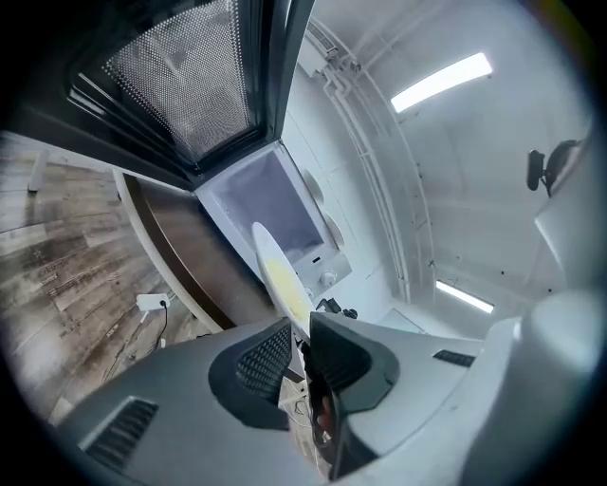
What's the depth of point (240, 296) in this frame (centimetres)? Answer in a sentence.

The camera sees point (240, 296) at a depth of 25.6 centimetres.

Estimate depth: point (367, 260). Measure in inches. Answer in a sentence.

The distance between the lens and point (367, 260) is 121.7 inches.

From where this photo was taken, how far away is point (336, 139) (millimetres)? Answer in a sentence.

Point (336, 139) is at a depth of 2268 millimetres.

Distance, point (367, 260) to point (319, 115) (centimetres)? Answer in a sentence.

The 3D distance between point (367, 260) and point (319, 115) comes to 312.5 centimetres.

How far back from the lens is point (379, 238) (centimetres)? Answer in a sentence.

Along the camera's viewing axis, point (379, 238) is 304.1 centimetres out.

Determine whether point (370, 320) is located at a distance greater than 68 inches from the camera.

Yes

